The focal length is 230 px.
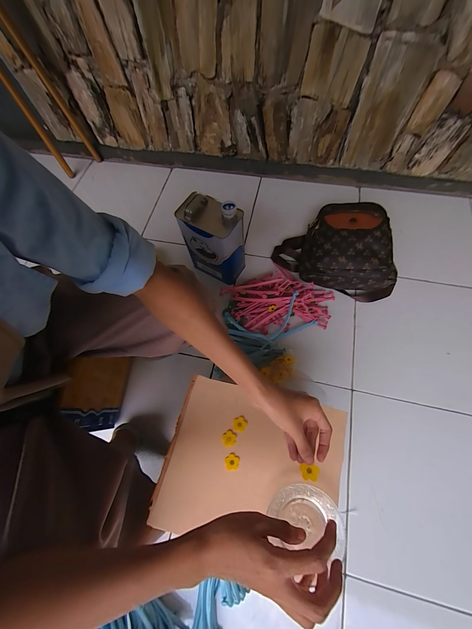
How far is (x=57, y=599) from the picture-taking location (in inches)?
7.98

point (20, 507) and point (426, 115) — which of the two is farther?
point (426, 115)

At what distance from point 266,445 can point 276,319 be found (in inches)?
14.89

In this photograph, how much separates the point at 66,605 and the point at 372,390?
688 mm

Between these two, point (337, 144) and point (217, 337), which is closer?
point (217, 337)

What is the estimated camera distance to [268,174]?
3.083ft

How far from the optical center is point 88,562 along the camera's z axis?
0.22 metres

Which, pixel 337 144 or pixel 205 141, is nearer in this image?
pixel 337 144

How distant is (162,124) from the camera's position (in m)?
0.86

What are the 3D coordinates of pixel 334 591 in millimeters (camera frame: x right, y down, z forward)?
(92, 259, 218)

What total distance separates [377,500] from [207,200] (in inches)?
33.91

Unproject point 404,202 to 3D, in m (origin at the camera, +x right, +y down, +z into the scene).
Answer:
(0.657, -0.436, 0.910)

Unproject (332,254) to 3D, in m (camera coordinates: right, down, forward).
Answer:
(0.273, -0.170, 0.660)

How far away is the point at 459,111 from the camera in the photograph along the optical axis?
66.7 centimetres

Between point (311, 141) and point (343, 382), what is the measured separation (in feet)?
2.64

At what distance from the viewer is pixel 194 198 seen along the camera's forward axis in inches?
24.61

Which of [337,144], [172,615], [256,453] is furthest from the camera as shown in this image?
[337,144]

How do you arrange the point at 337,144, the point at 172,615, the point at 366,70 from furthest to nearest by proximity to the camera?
the point at 337,144 → the point at 366,70 → the point at 172,615

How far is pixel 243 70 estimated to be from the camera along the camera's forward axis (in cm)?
68.0

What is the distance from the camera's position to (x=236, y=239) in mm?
632

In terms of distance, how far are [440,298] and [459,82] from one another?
57.3 cm

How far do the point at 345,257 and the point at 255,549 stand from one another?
64.0cm

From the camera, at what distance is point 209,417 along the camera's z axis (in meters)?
0.42
